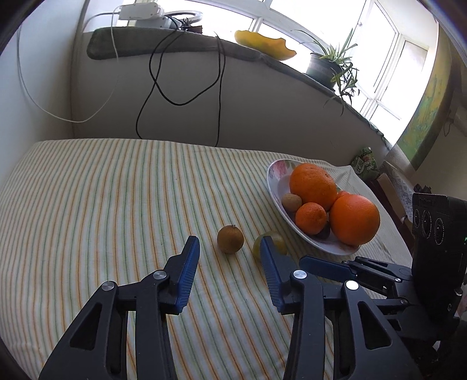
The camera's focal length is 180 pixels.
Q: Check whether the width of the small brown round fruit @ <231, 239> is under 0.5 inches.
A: no
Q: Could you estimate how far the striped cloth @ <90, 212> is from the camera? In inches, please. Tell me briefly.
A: Roughly 5.5 inches from the viewpoint.
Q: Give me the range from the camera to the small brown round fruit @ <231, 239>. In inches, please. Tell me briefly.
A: Maybe 6.2 inches.
